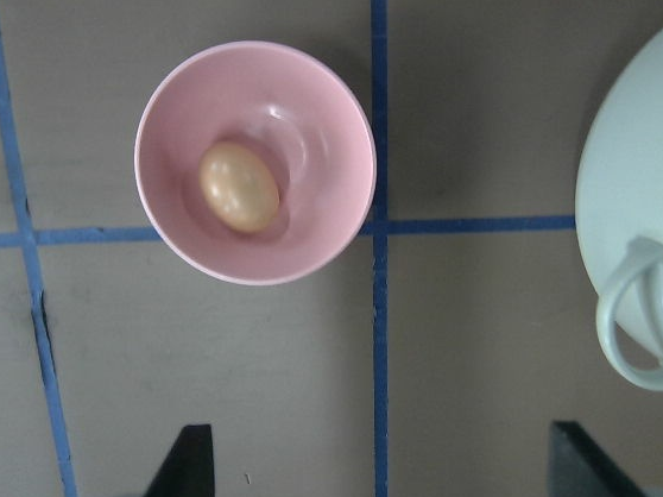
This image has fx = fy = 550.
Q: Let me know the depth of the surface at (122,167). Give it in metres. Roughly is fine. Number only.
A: 0.36
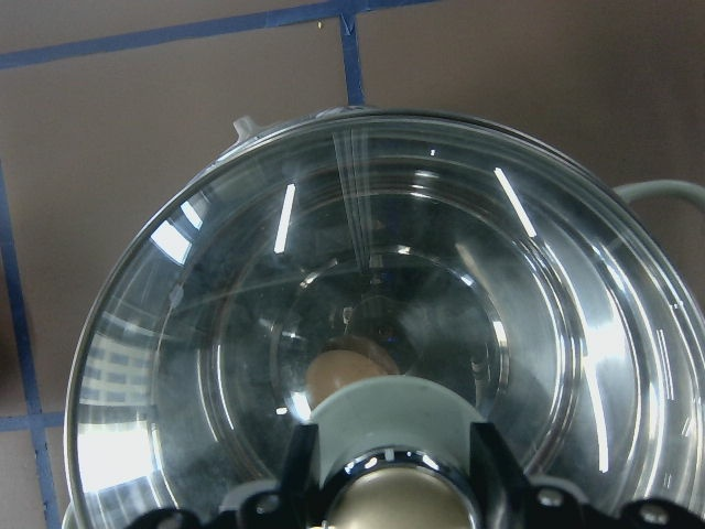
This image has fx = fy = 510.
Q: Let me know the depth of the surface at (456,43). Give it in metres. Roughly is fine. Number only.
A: 0.31
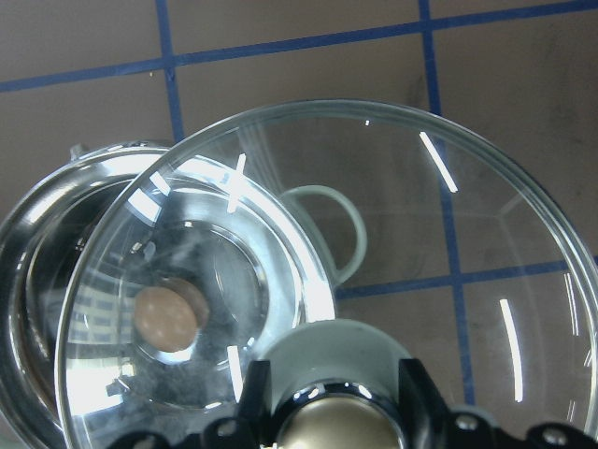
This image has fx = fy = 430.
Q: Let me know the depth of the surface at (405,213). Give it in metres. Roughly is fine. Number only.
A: 0.41
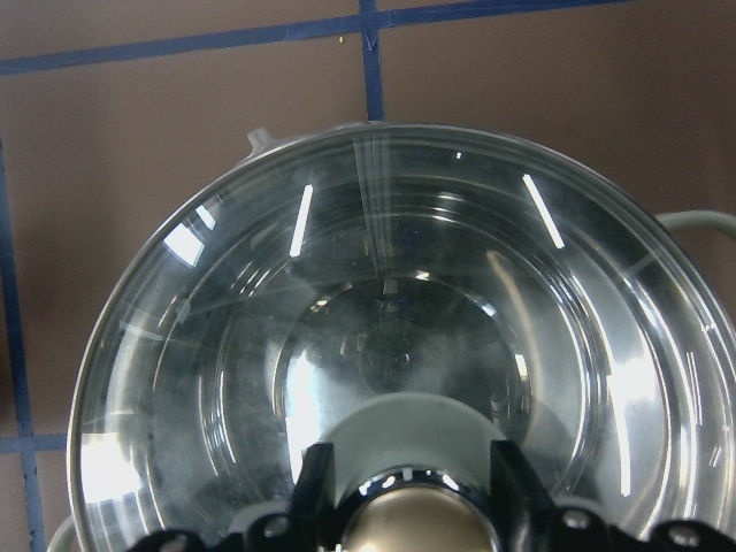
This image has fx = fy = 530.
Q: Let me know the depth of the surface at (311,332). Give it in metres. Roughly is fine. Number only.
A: 0.29
